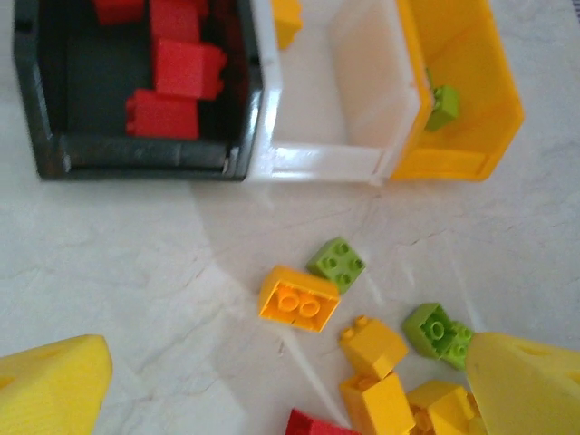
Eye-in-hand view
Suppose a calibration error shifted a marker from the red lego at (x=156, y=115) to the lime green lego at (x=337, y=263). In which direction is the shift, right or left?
Right

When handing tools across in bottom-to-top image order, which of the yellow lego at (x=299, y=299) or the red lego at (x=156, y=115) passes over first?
The yellow lego

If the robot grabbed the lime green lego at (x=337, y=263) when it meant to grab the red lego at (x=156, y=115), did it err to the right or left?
Right

